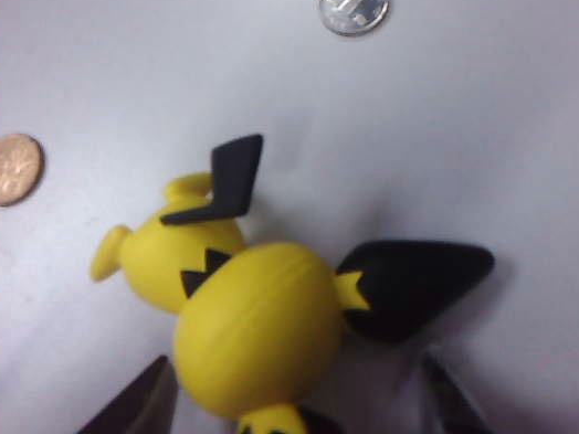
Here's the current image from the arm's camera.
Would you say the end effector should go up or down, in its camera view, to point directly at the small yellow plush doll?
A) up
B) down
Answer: A) up
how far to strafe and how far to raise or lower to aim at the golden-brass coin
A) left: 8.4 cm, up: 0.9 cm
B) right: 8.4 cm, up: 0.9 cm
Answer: A) left: 8.4 cm, up: 0.9 cm
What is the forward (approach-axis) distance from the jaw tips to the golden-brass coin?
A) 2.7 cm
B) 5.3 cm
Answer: B) 5.3 cm
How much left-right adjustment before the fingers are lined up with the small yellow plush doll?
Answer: Left: 0.7 cm
